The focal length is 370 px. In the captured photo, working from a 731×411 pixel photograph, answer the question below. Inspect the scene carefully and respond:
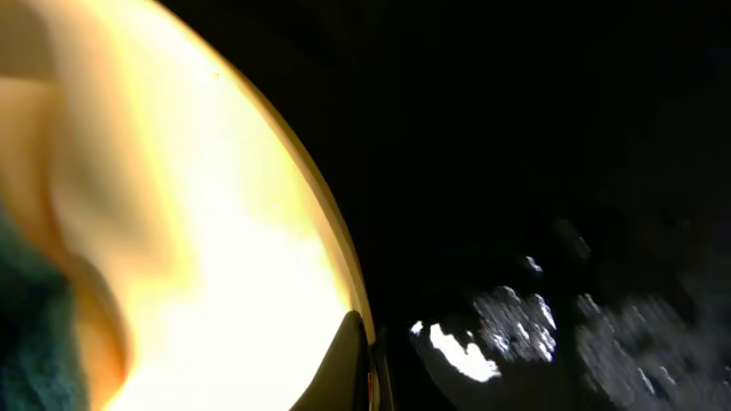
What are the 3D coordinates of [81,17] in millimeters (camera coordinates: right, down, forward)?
(-73, -48, 95)

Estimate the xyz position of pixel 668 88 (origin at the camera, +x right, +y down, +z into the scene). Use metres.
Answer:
(0.057, -0.021, 0.068)

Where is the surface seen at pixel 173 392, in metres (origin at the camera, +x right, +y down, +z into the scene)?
(-0.070, 0.069, 0.136)

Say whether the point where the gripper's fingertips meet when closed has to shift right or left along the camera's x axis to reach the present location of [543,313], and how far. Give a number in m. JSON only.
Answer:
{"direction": "right", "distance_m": 0.044}

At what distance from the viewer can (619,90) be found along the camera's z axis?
70mm

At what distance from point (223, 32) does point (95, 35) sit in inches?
1.59

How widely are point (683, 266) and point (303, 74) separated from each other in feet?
0.301

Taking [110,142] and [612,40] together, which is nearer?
[612,40]

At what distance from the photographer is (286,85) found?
0.280 ft

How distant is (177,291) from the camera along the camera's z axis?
125 millimetres

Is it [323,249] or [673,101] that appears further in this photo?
[323,249]

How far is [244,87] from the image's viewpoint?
0.301ft

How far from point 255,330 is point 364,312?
0.041 meters

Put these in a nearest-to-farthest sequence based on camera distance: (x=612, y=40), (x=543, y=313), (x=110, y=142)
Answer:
(x=612, y=40) < (x=543, y=313) < (x=110, y=142)

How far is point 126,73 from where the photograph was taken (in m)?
0.100

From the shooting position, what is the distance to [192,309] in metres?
0.125

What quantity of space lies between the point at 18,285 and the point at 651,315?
7.29 inches

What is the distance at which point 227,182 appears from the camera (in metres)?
0.103

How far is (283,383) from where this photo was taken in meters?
0.118

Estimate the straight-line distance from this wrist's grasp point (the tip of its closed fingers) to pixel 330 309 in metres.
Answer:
0.014

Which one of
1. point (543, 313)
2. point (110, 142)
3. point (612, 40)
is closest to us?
point (612, 40)

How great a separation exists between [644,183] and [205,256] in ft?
0.381

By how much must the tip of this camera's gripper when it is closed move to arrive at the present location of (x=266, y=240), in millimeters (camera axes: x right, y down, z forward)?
(-27, -25, 11)

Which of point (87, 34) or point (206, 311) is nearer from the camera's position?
point (87, 34)

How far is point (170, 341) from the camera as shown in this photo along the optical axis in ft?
0.433

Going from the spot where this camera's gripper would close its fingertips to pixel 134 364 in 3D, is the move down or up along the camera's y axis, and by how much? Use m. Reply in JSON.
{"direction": "down", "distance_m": 0.027}

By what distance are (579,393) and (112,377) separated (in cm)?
16.0
